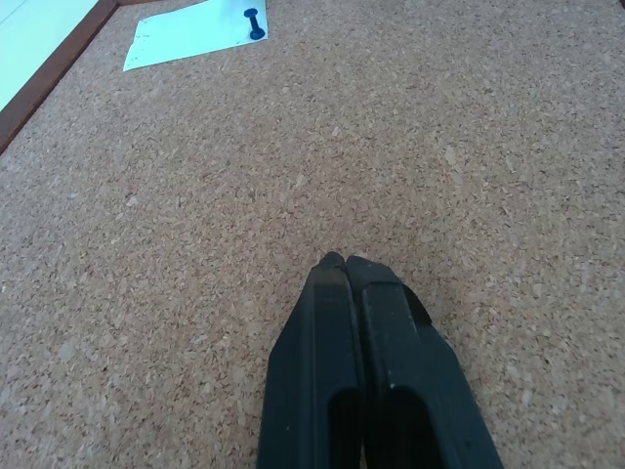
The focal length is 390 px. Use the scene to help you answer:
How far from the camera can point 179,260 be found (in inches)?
4.64

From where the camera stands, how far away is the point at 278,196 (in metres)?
0.125

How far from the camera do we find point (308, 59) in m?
0.167

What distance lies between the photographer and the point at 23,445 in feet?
0.310

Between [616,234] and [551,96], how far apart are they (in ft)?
0.187

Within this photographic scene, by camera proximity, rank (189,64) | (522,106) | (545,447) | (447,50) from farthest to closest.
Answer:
(189,64), (447,50), (522,106), (545,447)

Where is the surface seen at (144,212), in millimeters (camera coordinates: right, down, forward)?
(-58, -9, 132)

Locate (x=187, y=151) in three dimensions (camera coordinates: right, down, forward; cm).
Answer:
(-4.8, -3.3, 14.6)

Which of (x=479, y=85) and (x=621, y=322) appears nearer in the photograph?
(x=621, y=322)

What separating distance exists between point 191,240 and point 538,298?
9.8cm

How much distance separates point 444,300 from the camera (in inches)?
3.79

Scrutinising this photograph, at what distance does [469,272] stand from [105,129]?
0.155 m

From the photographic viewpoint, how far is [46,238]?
133mm

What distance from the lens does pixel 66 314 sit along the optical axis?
0.114 meters

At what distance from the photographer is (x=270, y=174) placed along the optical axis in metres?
0.131

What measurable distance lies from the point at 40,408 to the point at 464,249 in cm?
11.9

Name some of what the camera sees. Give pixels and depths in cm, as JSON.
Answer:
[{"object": "dark pushpin", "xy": [255, 22], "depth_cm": 18.1}]

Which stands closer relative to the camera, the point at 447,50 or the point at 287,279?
the point at 287,279
